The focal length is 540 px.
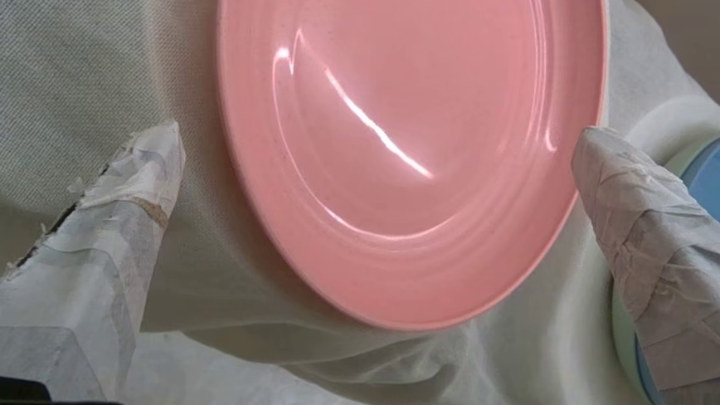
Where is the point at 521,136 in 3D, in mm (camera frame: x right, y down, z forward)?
(71, -29, 239)

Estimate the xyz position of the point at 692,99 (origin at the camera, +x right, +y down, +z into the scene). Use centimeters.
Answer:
(21.2, -6.6, 34.7)

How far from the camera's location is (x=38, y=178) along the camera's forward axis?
14.4 centimetres

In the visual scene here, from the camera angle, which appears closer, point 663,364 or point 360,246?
point 663,364

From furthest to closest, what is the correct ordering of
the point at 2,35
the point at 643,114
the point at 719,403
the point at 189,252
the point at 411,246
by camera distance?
the point at 643,114, the point at 411,246, the point at 189,252, the point at 2,35, the point at 719,403

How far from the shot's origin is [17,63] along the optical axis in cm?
13.0

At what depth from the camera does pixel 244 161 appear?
14.2 centimetres

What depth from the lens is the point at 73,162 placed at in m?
0.144

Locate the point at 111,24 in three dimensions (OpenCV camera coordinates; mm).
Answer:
(-63, -45, 132)

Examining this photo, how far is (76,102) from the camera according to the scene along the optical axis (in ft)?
0.452

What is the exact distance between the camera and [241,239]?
16.4 centimetres

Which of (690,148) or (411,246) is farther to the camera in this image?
(690,148)

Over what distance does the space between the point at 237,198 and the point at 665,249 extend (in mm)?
110

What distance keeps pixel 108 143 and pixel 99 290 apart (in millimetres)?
77

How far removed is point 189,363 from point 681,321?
68.6cm

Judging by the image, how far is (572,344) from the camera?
0.318 meters

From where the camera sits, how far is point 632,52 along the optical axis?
32.0cm

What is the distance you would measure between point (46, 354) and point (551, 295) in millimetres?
271

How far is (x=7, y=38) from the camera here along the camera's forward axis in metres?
0.127

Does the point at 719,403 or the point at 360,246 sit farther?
the point at 360,246

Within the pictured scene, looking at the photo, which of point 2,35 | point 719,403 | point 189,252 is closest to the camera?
point 719,403

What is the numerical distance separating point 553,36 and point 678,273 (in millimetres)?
181
